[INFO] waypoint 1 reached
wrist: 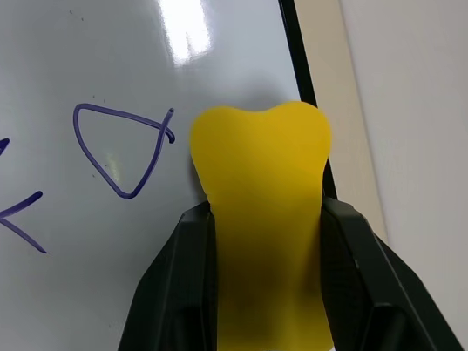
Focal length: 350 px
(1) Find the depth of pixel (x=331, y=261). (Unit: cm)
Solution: About 8.0 centimeters
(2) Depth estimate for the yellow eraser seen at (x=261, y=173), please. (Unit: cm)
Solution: About 8.7 centimeters
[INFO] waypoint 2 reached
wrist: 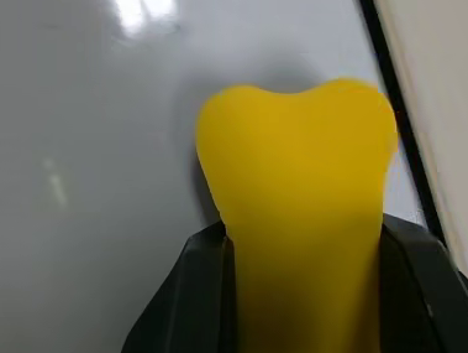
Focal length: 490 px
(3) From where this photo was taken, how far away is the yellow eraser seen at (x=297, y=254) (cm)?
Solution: About 8.3 centimeters
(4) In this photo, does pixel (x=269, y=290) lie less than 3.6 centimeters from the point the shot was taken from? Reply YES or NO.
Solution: NO
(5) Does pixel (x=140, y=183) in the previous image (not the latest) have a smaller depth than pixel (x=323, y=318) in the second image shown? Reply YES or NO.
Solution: NO
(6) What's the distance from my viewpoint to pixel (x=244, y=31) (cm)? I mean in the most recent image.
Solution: About 10.4 centimeters
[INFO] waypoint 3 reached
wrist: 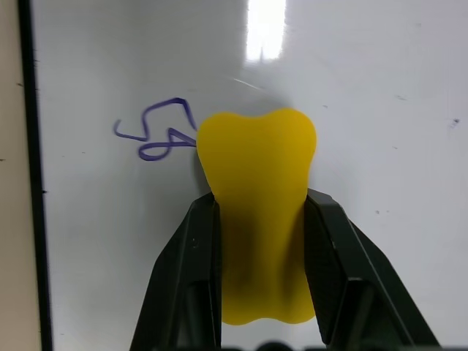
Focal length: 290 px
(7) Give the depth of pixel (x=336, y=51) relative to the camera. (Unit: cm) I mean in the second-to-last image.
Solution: About 10.7 centimeters
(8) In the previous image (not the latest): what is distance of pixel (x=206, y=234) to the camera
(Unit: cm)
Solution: About 8.7 centimeters
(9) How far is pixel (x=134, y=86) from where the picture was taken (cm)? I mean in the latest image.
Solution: About 9.9 centimeters
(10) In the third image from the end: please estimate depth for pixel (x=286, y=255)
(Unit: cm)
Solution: About 8.6 centimeters
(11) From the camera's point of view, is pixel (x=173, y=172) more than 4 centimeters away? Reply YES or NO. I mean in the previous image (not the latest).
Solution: YES
